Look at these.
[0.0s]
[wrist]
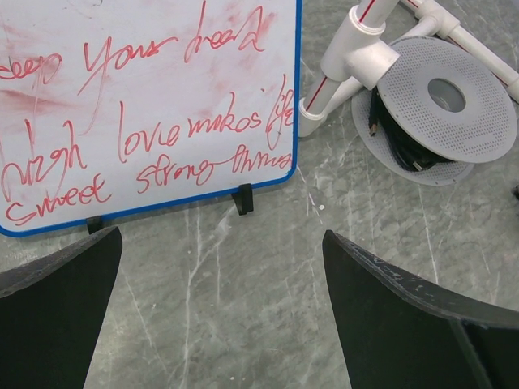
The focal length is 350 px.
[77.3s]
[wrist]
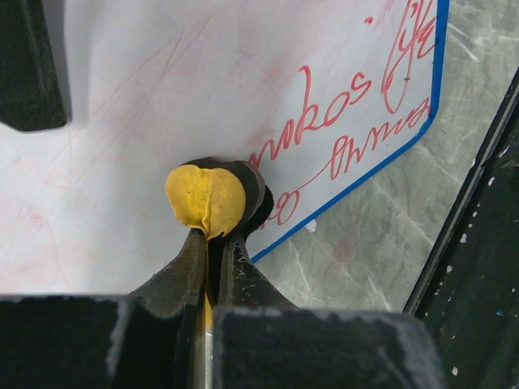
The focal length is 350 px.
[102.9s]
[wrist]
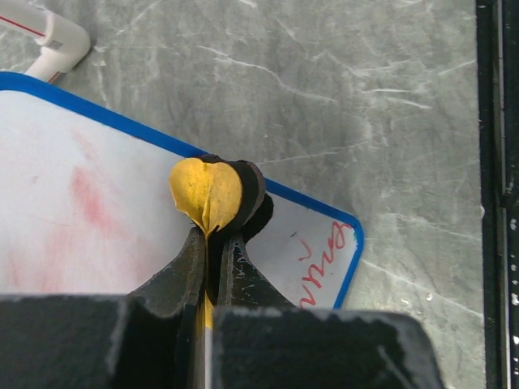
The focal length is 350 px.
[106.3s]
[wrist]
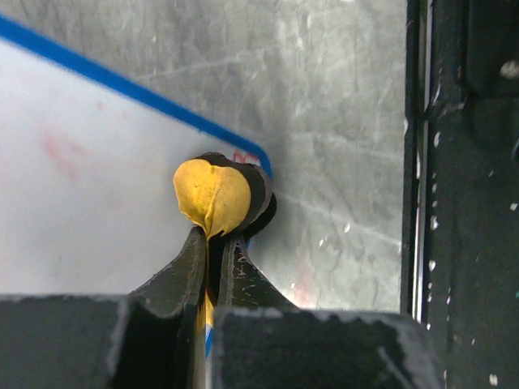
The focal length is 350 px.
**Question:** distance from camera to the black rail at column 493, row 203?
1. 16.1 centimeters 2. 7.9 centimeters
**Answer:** 1.

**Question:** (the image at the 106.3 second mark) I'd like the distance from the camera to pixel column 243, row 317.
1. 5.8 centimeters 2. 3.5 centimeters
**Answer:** 2.

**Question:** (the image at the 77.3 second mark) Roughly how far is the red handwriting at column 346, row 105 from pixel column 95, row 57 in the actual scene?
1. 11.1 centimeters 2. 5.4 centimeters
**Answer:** 1.

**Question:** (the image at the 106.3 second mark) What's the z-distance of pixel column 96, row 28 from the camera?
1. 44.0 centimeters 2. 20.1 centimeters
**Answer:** 2.

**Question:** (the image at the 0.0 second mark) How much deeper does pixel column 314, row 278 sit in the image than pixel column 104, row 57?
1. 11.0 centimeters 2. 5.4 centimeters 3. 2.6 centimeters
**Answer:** 1.

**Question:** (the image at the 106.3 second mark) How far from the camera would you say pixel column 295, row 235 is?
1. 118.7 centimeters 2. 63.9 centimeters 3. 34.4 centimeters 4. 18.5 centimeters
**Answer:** 4.

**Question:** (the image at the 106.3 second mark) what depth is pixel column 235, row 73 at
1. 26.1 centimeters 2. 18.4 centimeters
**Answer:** 2.

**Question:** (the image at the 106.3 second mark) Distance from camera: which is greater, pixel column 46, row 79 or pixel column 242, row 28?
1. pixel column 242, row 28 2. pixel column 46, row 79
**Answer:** 1.

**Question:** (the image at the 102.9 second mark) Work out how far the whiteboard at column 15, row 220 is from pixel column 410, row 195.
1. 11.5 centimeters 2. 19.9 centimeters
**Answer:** 2.

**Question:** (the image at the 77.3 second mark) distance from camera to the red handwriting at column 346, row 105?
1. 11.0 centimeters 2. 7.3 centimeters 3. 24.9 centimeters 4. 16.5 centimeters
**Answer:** 4.

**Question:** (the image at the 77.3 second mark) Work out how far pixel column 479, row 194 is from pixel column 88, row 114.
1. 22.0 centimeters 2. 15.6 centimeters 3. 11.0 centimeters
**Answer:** 1.

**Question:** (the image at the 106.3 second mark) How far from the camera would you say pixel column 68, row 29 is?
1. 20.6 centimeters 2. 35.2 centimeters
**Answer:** 1.

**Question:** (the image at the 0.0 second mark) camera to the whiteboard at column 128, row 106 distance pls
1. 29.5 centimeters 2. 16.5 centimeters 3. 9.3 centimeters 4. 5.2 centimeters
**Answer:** 1.

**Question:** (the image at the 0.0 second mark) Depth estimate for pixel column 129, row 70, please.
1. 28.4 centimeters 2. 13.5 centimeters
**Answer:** 1.

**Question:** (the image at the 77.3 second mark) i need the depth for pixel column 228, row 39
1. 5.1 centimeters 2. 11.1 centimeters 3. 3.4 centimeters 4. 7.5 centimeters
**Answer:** 2.

